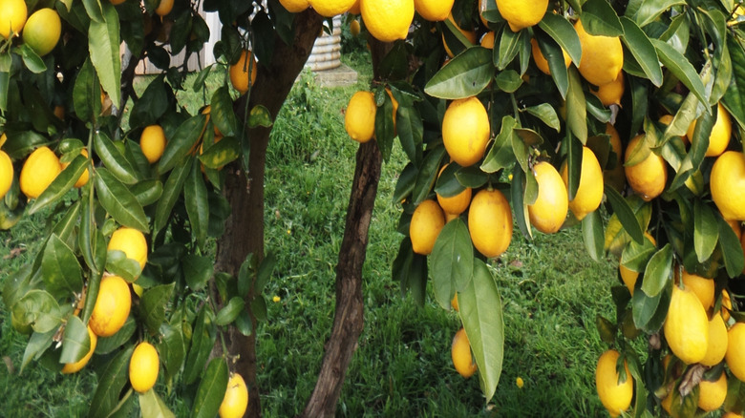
**Can you measure the ripe lemon @ (687, 326) to the green leaf @ (484, 325)?**
25.7 centimeters.

**distance camera the ripe lemon @ (687, 326)**
104.9 centimeters.

**Give me the width of the green leaf @ (484, 325), please.**
3.7 centimeters.

**I'm curious how long the green leaf @ (484, 325) is.**
12.8 centimeters.

**Could you tell me the width of the ripe lemon @ (687, 326)?**
4.5 centimeters.

**I'd like the real length of the ripe lemon @ (687, 326), please.**
8.3 centimeters.

